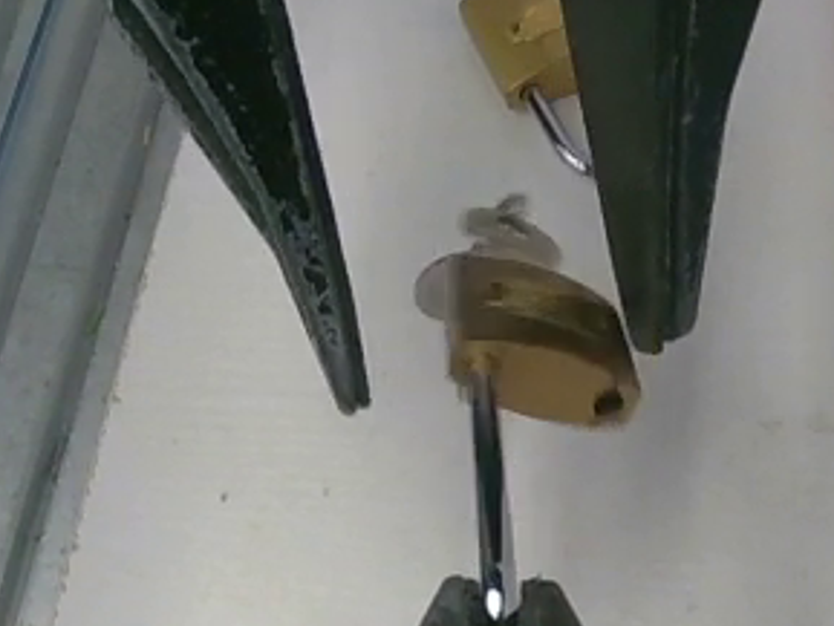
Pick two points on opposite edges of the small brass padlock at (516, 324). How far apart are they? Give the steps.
Physical span ≈ 3.6 cm
Opposite edges: (457, 255), (604, 425)
Span in the image = sqrt((604 - 457)^2 + (425 - 255)^2) = 225 px
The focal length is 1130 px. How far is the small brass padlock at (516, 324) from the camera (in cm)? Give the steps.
Distance from the camera = focal length * physical span / span in the image = 1130 * 3.6 / 225 = 18.1 cm
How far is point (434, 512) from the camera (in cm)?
30.6
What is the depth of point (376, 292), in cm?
33.1
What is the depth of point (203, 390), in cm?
32.6
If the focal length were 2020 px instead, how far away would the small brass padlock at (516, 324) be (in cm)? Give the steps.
Distance from the camera = focal length * physical span / span in the image = 2020 * 3.6 / 225 = 32.3 cm
